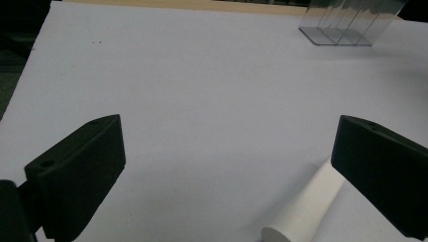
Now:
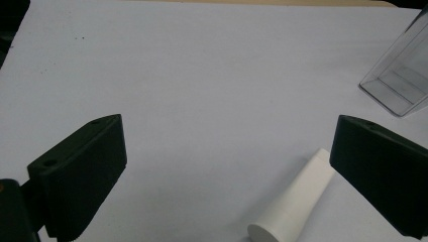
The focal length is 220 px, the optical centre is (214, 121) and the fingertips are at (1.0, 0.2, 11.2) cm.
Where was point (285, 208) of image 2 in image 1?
[298, 212]
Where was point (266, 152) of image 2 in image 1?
[277, 158]
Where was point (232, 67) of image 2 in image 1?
[243, 74]
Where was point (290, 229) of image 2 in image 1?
[303, 232]
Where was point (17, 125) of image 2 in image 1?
[38, 125]
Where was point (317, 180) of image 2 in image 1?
[328, 187]
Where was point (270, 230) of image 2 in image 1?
[284, 233]
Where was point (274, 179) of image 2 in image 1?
[285, 185]
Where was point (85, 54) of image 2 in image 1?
[102, 58]
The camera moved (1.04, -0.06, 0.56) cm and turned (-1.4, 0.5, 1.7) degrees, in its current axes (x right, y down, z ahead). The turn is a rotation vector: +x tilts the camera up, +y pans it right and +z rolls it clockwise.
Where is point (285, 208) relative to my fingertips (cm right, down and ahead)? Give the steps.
Same point in image 1: (298, 212)
Lens distortion: small
Corrected for the turn = (298, 212) rotated by (1.4, -0.5, -1.7) degrees = (298, 203)
Shift in x = 298 − 285 = 13 px
Pixels from centre = 298 − 214 = 84 px
Depth = (focal length × move right − pixels from centre × move ahead) / shift = (220 × 1.04 − 84 × 0.56) / 13 = (228.8 − 47.04) / 13 = 181.76 / 13 = 14.0 cm
Right of the camera = (x − centre x) × depth / focal length = (285 − 214) × 14.0 / 220 = 4.5 cm
Down from the camera = (y − centre y) × depth / focal length = (208 − 121) × 14.0 / 220 = 5.5 cm
From the fingertips = (right, down, depth) − fingertips = (4.5, 5.5, 14.0) − (1.0, 0.2, 11.2) = (3.5, 5.3, 2.8) cm
Would the fingertips close on that exact spot? no
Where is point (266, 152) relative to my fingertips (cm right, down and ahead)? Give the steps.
Same point in image 1: (277, 158)
Lens distortion: small, but there's too little parallax to triangulate reliably
Depth ≈ 19.1 cm
Right of the camera = (x − centre x) × depth / focal length = (266 − 214) × 19.1 / 220 = 4.5 cm
Down from the camera = (y − centre y) × depth / focal length = (152 − 121) × 19.1 / 220 = 2.7 cm
From the fingertips = (right, down, depth) − fingertips = (4.5, 2.7, 19.1) − (1.0, 0.2, 11.2) = (3.5, 2.5, 7.9) cm
Would the fingertips close on that exact spot? no
